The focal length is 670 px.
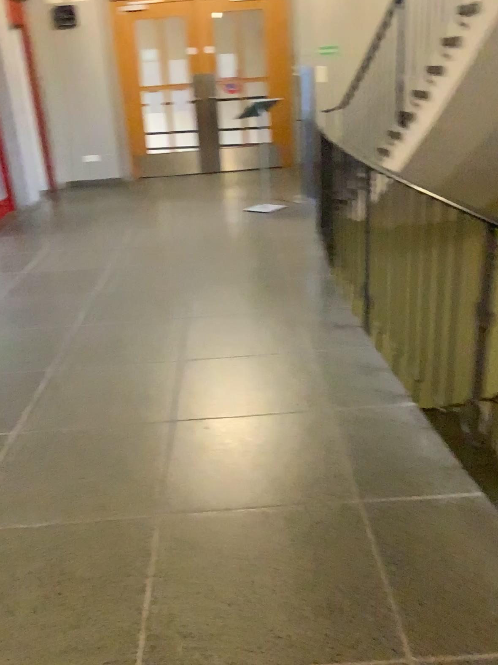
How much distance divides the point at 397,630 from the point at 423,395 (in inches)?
38.5

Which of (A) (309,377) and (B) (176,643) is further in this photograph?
(A) (309,377)

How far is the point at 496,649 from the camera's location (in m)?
1.66

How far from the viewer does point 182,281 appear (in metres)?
4.77

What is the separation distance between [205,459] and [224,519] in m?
0.39

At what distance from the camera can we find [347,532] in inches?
83.9

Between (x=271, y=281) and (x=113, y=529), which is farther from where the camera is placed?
(x=271, y=281)

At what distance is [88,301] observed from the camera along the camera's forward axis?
4.53m

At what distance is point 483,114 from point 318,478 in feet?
10.4

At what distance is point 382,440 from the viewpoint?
262 cm

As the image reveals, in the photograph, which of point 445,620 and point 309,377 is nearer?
point 445,620

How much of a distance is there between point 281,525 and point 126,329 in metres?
2.09

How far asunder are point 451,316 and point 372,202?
107 centimetres

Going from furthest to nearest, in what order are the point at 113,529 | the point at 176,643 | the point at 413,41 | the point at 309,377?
1. the point at 413,41
2. the point at 309,377
3. the point at 113,529
4. the point at 176,643

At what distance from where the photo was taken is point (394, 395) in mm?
2970

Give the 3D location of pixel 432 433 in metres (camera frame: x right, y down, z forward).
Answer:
(0.73, 0.40, 2.65)

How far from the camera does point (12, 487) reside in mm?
2493

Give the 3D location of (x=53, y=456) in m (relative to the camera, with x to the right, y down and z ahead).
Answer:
(-0.79, 0.50, 2.69)

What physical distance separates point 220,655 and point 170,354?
6.70ft

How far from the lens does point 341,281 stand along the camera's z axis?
4.32 meters

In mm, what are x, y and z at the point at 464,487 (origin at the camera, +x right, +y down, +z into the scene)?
(739, 532, 2302)

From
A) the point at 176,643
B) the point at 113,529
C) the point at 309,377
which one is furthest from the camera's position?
the point at 309,377

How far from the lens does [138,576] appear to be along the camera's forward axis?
78.7 inches
